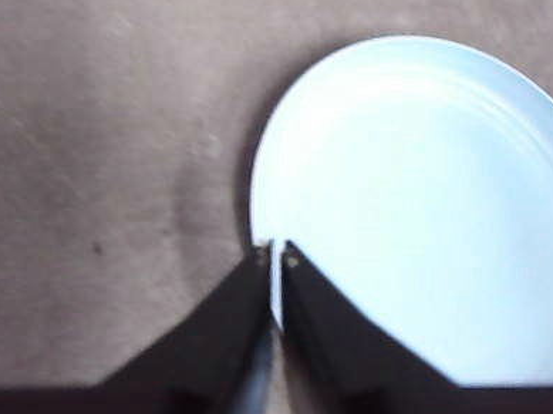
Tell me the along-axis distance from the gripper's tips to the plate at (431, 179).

Estimated 7.7 in.

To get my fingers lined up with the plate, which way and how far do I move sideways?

It's 3.1 in to the right.

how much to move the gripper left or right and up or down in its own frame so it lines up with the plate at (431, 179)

You'd move 3.1 in to the right and 2.7 in down.

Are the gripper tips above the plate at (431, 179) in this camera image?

No.

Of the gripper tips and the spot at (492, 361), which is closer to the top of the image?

The gripper tips are nearer the top of the image than the spot at (492, 361).

